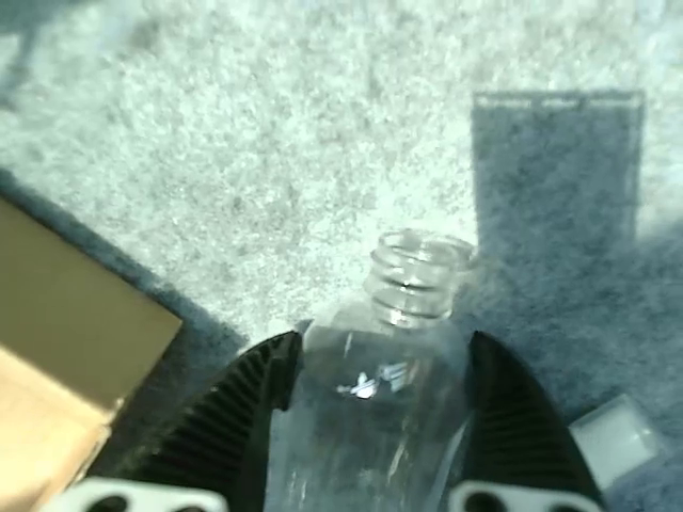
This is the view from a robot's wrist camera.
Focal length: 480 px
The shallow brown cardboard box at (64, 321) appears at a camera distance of 10.1 centimeters.
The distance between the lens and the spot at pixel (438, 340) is 11.8 centimeters.
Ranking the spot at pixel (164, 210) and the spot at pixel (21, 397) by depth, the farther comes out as the spot at pixel (21, 397).
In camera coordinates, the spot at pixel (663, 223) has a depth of 11.5 centimeters.
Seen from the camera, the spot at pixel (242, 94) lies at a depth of 10.8 centimeters.
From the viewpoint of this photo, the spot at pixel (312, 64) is 10.5 centimeters away.
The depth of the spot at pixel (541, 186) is 11.3 centimeters.
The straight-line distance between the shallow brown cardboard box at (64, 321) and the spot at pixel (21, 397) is 6.1 centimeters.
